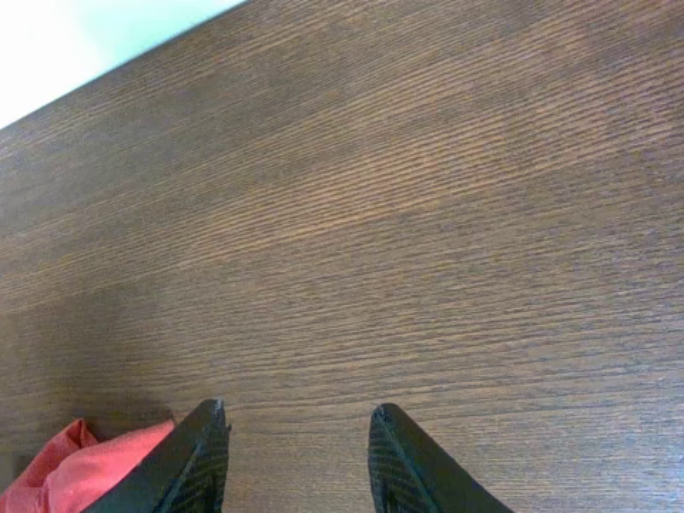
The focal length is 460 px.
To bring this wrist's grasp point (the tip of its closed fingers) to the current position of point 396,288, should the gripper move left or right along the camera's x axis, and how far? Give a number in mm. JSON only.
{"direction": "right", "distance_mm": 37}

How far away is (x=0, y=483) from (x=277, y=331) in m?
0.274

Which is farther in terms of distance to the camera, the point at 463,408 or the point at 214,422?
the point at 463,408

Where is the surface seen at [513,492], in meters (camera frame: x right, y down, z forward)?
(0.077, 0.108, 0.218)

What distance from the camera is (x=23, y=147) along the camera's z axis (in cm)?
33.5

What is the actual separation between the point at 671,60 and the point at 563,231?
8.1 centimetres

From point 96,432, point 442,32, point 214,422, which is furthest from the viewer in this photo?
point 96,432

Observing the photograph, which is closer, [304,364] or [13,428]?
[304,364]

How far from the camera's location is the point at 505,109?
22.5 cm

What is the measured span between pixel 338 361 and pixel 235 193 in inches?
4.49

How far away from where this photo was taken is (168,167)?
0.288 m

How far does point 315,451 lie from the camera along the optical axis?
9.82 inches

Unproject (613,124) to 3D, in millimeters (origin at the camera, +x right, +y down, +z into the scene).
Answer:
(117, -57, 211)

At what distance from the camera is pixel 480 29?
0.229m

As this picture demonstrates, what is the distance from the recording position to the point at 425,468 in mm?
67

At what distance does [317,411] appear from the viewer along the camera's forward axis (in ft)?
0.820

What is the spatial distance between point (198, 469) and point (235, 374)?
0.204m

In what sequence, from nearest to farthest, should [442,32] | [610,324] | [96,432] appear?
[610,324], [442,32], [96,432]

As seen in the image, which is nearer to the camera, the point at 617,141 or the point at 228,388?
the point at 617,141

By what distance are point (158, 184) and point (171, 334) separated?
0.097 meters

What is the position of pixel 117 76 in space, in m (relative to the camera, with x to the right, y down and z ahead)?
(-0.156, -0.125, 0.305)

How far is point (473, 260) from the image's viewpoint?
0.745 feet

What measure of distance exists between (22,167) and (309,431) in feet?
0.970

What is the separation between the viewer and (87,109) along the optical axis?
31.3cm

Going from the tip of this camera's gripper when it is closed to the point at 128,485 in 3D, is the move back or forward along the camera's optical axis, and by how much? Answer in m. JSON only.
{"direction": "back", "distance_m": 0.037}

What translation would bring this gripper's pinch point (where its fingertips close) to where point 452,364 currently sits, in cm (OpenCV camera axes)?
(6.2, 1.7, 13.4)

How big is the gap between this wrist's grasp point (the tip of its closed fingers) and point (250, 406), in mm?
182
